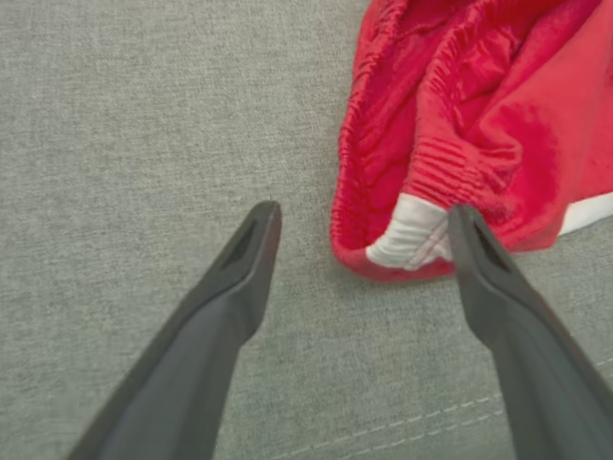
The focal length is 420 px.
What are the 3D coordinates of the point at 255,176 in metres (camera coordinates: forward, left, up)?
(0.150, 0.018, 0.020)

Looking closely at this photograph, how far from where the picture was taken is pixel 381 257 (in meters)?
0.112

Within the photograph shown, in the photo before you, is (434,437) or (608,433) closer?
(608,433)

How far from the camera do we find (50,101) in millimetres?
153

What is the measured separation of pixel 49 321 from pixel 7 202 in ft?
0.136

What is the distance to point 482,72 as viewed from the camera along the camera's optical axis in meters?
0.151

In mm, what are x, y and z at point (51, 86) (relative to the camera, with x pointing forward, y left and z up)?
(155, 92, 52)

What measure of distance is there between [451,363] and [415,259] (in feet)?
0.174

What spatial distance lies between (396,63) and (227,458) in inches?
5.75

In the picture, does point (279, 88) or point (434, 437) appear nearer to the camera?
point (434, 437)

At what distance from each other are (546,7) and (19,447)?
0.753 ft

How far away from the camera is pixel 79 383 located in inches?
5.17

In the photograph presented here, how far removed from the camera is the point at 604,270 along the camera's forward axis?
0.510ft

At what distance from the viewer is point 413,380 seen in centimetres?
14.1

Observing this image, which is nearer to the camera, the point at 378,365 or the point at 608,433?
the point at 608,433

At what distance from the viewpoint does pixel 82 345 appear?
13.4cm

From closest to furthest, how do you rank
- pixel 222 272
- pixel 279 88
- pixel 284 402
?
pixel 222 272
pixel 284 402
pixel 279 88

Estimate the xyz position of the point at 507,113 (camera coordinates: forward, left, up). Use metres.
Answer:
(0.124, -0.065, 0.038)

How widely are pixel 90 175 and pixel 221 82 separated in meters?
0.057

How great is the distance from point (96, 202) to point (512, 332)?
0.131 m

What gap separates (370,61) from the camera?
0.472ft

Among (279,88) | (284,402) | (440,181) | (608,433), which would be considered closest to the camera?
(608,433)

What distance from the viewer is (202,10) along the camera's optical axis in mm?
171
